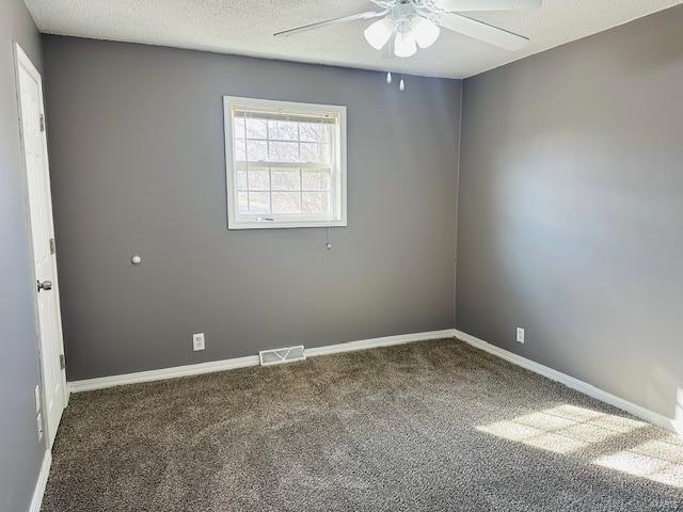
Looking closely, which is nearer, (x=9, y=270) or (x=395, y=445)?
(x=9, y=270)

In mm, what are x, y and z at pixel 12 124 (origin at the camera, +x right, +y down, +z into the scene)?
(-1494, -598, 1930)

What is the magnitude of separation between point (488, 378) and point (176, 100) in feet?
10.2

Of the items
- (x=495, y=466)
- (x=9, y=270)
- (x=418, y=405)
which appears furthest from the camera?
(x=418, y=405)

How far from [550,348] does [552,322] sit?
0.20 meters

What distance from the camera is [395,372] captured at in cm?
336

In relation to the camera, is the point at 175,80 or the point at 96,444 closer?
the point at 96,444

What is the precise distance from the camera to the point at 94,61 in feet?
9.46

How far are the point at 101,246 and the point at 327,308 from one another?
1811 mm

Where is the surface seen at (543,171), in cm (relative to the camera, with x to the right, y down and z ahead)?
(153, -64, 322)

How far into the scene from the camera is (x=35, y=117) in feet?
8.19

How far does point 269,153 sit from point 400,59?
1257 millimetres

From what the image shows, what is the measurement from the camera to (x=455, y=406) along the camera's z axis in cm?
280

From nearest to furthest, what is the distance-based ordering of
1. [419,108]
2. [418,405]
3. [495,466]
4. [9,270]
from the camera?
[9,270]
[495,466]
[418,405]
[419,108]

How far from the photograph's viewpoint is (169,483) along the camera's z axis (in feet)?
6.68

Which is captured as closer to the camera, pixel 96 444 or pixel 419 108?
pixel 96 444

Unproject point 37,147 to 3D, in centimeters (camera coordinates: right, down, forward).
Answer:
(-180, -64, 252)

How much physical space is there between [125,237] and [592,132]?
3318mm

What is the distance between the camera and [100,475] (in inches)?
82.7

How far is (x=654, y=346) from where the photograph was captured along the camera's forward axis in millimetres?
2564

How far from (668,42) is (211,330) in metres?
3.53

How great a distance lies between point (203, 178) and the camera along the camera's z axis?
10.6 feet

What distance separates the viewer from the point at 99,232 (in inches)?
118
